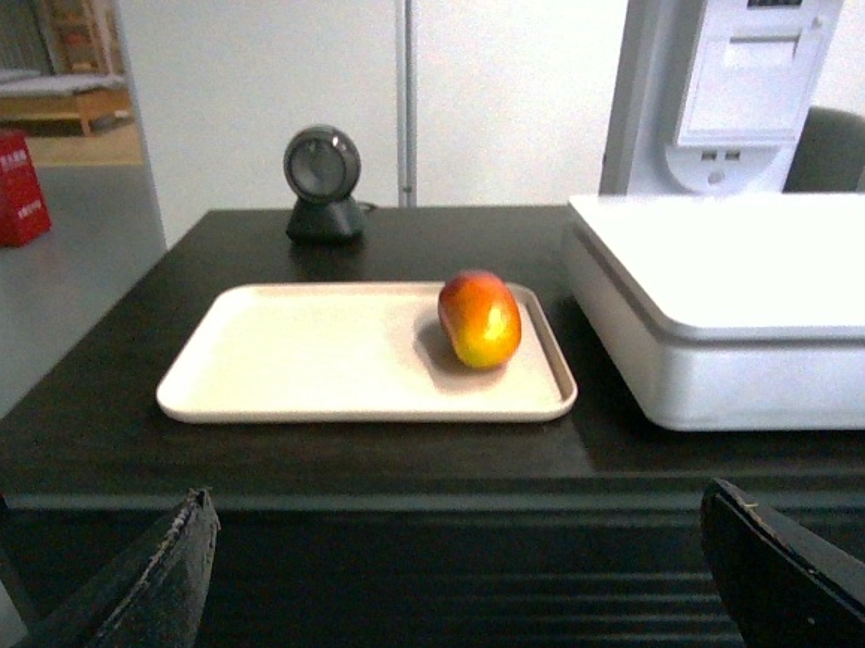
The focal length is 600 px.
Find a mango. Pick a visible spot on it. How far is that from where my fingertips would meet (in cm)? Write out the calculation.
Where the fingertips would meet: at (453, 508), depth ≈ 10.0 cm
Mango: at (478, 309), depth ≈ 45.7 cm
Ahead = object depth − fingertip depth = 45.7 − 10.0 = 35.7 cm
Right of the fingertips ≈ 5.0 cm
Down from the fingertips ≈ -7.0 cm
Total distance = √(ahead² + right² + down²) = √(35.7² + 5.0² + (-7.0)²) = 36.7 cm
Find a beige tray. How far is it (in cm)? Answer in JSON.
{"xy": [278, 351], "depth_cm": 50.7}
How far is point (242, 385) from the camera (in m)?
0.462
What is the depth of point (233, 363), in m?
0.490
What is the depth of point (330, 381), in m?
0.464
